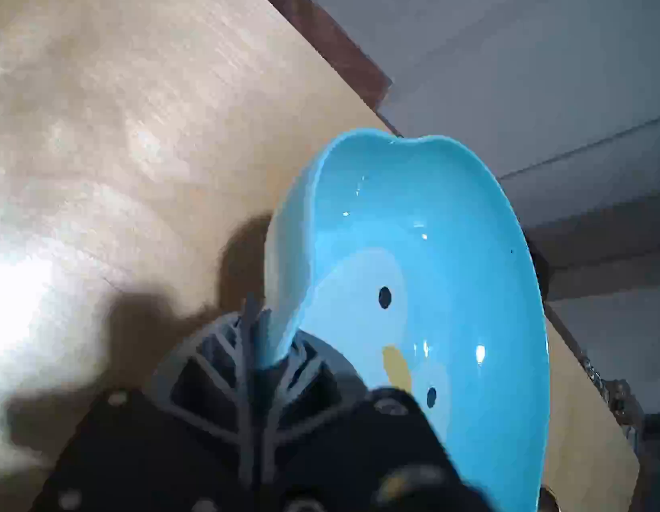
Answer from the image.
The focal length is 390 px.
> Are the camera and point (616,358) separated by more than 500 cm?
Nope
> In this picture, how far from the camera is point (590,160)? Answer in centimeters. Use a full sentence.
Seen from the camera, point (590,160) lies at a depth of 152.4 cm.
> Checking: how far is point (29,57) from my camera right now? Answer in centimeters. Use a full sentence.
Point (29,57) lies at roughly 17.3 cm from the camera.
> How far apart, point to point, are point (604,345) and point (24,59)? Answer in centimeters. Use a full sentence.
A straight line from point (604,345) to point (24,59) would be 260.3 cm long.
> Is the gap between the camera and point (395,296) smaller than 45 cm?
Yep
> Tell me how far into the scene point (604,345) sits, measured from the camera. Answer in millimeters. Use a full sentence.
The distance between the lens and point (604,345) is 2097 mm.
